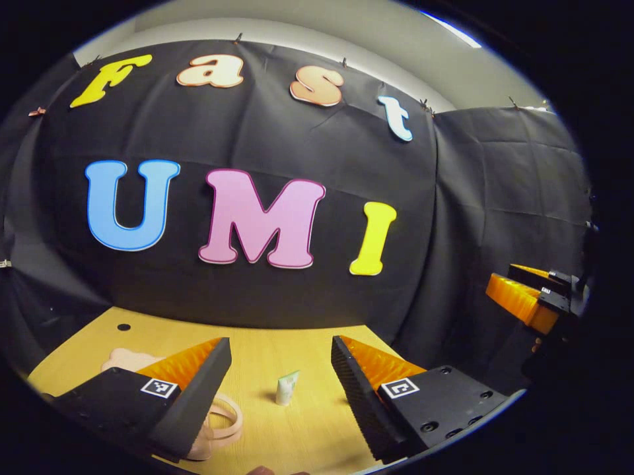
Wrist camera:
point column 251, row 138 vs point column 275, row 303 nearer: point column 251, row 138
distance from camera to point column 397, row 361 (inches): 3.8
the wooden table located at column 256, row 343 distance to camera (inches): 23.6
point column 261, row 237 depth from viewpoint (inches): 25.0
